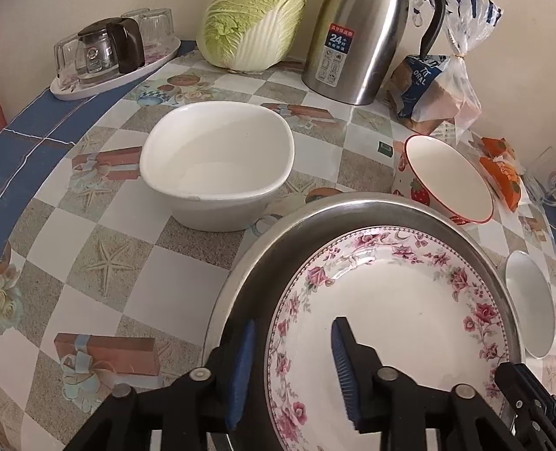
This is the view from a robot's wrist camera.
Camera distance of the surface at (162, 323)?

about 6.6 inches

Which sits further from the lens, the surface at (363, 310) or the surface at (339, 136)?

the surface at (339, 136)

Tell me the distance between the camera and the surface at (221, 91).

about 13.1 inches

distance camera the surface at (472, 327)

about 6.0 inches

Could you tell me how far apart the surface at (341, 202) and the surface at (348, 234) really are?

about 0.9 inches

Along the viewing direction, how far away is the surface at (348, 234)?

about 6.2 inches

